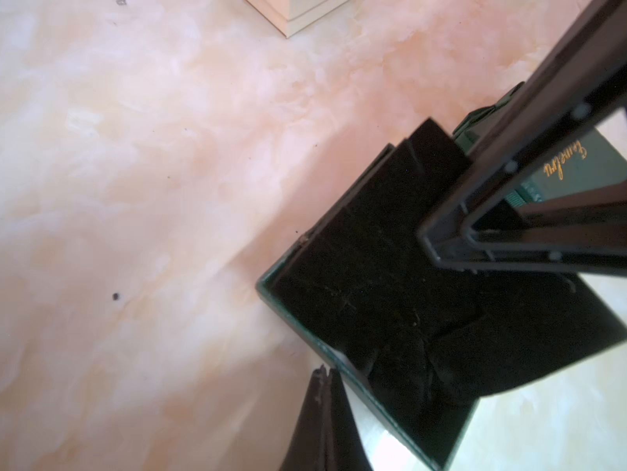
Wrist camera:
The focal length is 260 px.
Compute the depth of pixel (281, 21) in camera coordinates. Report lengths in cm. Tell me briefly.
Maybe 16.1 centimeters.

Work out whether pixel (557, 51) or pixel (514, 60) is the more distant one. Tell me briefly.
I think pixel (514, 60).

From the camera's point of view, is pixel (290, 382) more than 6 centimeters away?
yes

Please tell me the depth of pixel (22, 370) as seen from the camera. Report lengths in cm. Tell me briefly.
I'd estimate 10.2 centimeters.

